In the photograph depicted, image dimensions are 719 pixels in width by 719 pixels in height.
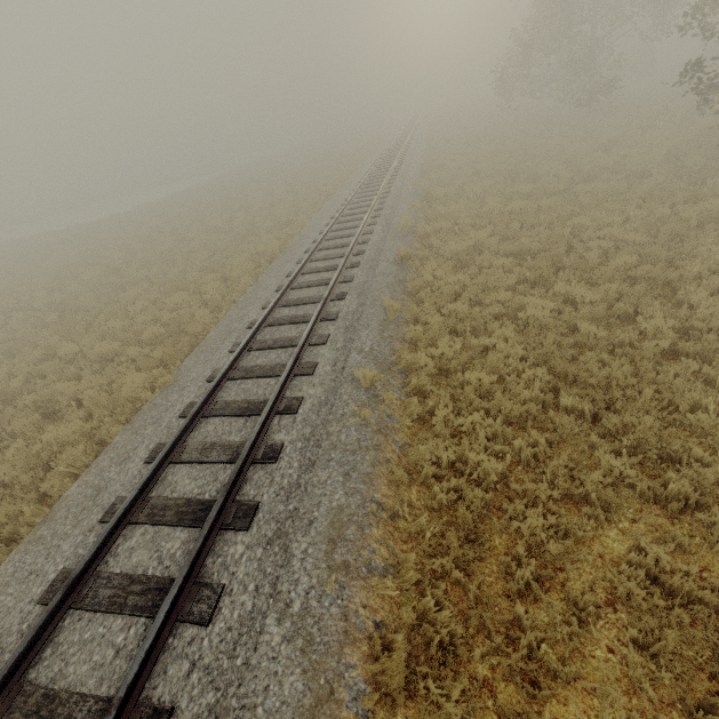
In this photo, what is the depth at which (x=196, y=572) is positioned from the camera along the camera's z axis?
4.46 m

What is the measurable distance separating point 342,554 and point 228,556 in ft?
4.77

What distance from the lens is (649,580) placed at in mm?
4079

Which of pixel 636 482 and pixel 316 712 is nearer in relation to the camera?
pixel 316 712

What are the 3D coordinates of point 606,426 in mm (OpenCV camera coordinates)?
(3803, 1038, 5634)

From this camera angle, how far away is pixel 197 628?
402 centimetres

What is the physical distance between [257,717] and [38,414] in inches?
340

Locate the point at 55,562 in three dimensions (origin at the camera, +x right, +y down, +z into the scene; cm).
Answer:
(-425, 284, 512)

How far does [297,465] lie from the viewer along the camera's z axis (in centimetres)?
564

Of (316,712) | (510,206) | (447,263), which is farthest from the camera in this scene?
(510,206)

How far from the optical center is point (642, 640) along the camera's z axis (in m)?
3.58

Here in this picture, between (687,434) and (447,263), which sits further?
(447,263)

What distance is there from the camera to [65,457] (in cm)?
717

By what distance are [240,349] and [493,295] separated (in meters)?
6.22

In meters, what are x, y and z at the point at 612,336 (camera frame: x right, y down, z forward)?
(4.98, -0.45, 7.20)

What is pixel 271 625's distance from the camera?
402 centimetres

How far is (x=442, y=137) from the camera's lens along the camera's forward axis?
109 feet

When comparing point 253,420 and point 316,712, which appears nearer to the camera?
point 316,712

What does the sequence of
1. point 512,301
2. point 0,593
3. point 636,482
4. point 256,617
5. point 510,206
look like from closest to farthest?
point 256,617 → point 636,482 → point 0,593 → point 512,301 → point 510,206

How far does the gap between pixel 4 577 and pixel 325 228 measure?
1462 cm

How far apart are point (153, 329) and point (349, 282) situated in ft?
20.6

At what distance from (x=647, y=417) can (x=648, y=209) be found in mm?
9898
